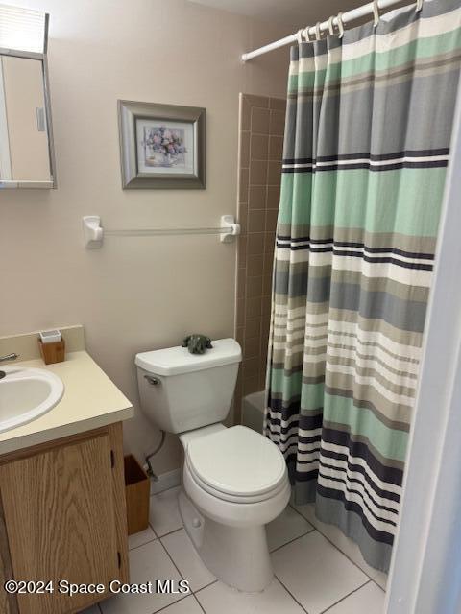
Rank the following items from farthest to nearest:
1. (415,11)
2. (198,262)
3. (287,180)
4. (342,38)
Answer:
(198,262)
(287,180)
(342,38)
(415,11)

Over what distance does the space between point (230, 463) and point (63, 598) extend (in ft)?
2.21

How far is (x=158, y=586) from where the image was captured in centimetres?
163

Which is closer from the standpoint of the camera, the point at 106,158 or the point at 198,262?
the point at 106,158

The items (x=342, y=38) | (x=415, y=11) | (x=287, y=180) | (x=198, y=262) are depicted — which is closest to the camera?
(x=415, y=11)

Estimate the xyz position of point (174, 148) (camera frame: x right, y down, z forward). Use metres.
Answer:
(-0.23, -0.66, 1.78)

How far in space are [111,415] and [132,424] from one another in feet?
2.33

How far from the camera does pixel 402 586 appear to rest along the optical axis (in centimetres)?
40

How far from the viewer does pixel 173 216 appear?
6.07 feet

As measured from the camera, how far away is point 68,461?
49.9 inches

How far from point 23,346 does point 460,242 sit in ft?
5.39

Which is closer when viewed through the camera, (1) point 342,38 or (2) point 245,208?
(1) point 342,38

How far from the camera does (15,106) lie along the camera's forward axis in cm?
141

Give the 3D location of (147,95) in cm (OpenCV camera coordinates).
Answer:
(-33, -83, 169)

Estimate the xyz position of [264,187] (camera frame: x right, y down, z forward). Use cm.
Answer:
(16, -58, 207)

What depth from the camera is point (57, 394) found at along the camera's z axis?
1363 millimetres

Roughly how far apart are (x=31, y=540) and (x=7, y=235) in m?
1.00

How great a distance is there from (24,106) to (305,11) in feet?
4.04

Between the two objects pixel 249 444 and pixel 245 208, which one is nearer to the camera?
pixel 249 444

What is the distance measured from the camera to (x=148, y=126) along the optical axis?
5.58 ft

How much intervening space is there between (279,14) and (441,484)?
6.71ft

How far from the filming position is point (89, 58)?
5.08 ft

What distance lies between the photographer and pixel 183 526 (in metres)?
1.93
